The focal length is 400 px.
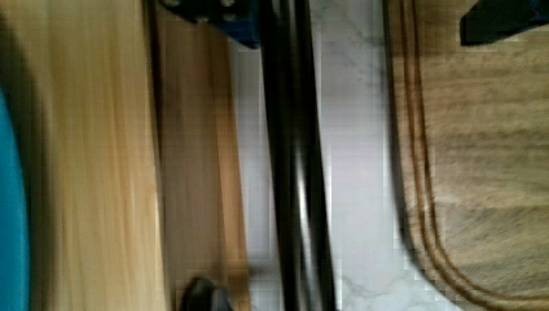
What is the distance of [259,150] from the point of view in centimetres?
24.4

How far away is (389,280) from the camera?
0.237 meters

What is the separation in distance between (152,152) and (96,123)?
0.064 feet

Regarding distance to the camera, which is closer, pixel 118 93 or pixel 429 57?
pixel 118 93

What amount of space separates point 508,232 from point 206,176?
16.4 centimetres

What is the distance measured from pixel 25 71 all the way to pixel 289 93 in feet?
0.291

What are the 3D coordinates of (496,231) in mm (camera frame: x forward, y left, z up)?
(217, -117, -43)

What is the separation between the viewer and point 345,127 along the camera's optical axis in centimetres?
24.3

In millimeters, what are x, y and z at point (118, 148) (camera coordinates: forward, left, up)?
(121, 49, 1)

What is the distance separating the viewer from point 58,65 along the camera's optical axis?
4.86 inches

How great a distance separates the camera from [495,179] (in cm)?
21.8

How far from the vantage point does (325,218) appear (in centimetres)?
15.9

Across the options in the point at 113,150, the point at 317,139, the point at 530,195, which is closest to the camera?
the point at 113,150

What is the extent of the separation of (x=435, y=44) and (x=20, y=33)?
0.198 metres

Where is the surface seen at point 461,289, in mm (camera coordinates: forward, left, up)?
(218, -98, -75)

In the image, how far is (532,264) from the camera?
0.704ft

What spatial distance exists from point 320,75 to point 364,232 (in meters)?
0.099

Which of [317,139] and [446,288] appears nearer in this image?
[317,139]

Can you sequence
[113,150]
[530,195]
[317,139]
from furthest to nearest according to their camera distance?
[530,195] → [317,139] → [113,150]

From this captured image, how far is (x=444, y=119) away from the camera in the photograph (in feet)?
0.731

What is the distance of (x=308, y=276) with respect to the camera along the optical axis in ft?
0.501

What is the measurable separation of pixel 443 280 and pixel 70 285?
0.184 m
